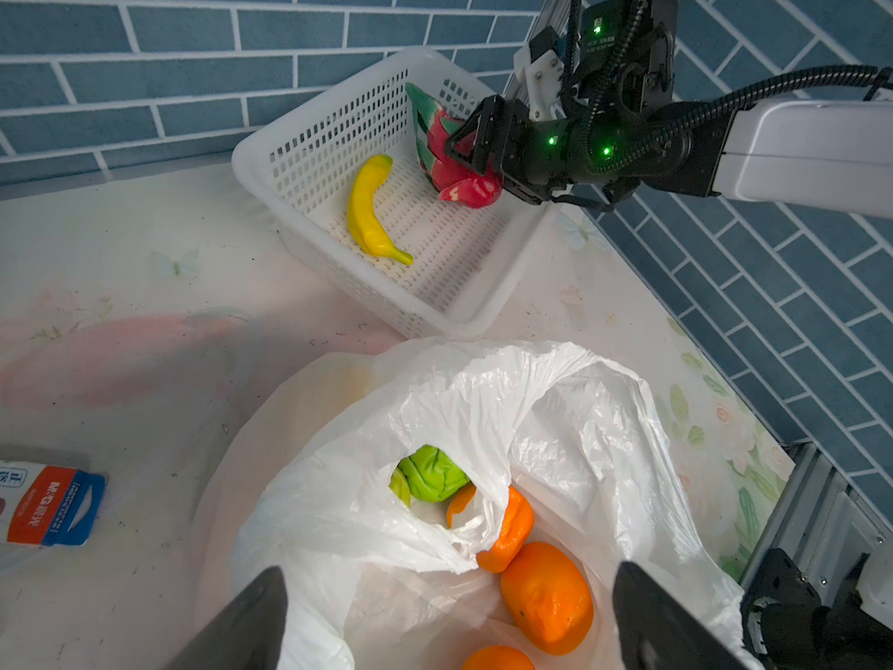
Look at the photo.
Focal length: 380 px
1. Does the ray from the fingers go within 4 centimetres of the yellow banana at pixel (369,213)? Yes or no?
No
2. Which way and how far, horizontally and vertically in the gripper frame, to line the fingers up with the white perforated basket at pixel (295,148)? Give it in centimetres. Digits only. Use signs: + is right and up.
[-15.4, 8.8]
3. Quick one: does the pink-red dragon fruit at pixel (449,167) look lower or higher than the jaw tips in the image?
Higher
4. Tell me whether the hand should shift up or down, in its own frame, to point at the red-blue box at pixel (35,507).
down
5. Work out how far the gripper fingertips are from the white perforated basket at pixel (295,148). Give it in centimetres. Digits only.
40.3
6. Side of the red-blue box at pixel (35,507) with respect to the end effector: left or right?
left
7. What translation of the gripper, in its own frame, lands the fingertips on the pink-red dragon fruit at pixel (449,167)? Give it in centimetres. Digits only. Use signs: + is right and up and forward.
[-0.1, 7.1, 39.1]
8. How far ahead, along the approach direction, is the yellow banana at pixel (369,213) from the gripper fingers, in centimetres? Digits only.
39.5
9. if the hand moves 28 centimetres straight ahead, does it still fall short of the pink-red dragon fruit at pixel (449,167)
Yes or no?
Yes
